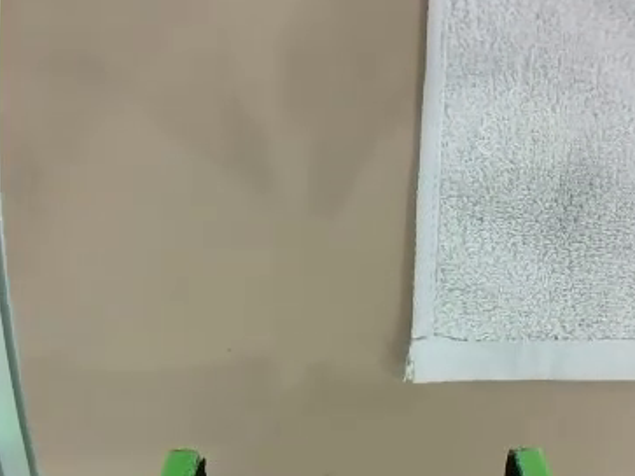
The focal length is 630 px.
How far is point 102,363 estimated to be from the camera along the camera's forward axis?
0.222 meters

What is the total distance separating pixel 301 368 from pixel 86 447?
0.095m

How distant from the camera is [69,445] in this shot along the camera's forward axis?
231 mm

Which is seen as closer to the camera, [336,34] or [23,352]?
[336,34]

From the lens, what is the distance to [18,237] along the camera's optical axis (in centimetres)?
21.0

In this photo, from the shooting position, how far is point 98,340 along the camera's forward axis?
0.219 m

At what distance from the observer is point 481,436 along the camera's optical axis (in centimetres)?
22.7

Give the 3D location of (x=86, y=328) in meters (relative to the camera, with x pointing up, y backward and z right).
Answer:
(-0.031, -0.219, -0.084)

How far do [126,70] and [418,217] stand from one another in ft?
0.352

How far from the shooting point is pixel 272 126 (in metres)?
0.201

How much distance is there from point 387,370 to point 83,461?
0.128m

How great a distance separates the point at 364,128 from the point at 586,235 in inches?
3.36

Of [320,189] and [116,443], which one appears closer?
[320,189]

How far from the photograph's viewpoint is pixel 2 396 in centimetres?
37.6

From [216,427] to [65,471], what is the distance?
0.071 metres

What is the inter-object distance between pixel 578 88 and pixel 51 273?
192 millimetres

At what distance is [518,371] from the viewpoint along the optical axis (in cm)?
22.0

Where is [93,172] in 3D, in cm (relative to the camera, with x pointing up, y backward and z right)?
(2.3, -20.5, -7.5)

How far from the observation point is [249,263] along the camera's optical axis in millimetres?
212

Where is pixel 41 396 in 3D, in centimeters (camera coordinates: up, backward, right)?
(-5.9, -22.6, -10.9)

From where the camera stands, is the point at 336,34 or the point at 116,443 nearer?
the point at 336,34
